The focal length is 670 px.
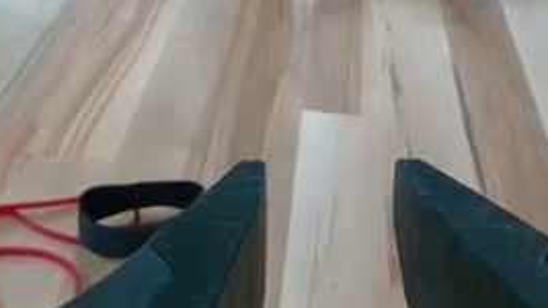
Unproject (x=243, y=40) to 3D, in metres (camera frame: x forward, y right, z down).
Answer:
(0.410, -0.019, -0.072)

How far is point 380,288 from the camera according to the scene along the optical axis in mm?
280

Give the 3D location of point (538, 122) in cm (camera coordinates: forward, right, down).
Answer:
(36.5, 14.6, -1.8)

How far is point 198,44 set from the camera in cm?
40.6

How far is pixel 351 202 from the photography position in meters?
0.32

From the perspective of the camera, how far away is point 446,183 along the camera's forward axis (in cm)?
9.6

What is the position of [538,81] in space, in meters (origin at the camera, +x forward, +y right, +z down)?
(0.394, 0.158, -0.044)

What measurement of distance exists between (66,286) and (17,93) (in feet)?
0.44

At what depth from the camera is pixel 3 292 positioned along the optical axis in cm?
27.0

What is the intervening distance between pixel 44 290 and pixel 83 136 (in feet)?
0.30

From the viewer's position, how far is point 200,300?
0.208 ft

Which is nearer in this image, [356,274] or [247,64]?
[356,274]

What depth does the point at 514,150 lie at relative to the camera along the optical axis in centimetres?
34.7

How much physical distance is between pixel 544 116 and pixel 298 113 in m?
0.14

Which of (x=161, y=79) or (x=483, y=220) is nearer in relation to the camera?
(x=483, y=220)

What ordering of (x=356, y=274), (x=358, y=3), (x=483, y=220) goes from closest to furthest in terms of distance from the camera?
1. (x=483, y=220)
2. (x=356, y=274)
3. (x=358, y=3)

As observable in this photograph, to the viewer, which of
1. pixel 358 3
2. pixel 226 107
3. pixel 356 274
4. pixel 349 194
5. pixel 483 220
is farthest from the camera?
pixel 358 3

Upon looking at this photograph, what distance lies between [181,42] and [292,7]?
0.09 metres

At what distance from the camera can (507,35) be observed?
43.0 centimetres

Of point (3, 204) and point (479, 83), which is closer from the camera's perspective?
point (3, 204)

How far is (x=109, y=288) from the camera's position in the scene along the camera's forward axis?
0.07 m

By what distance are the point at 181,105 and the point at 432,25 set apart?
0.18 metres

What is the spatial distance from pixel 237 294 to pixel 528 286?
0.098 ft
